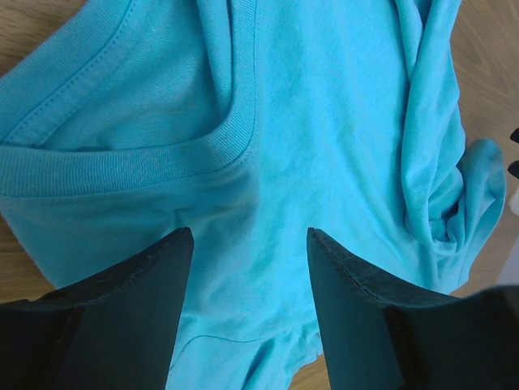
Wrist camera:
Is the t-shirt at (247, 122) within 2 centimetres of the gripper's line of approach? No
How far must the jaws travel forward to reach the level of the t-shirt? Tell me briefly. Around 3.2 centimetres forward.
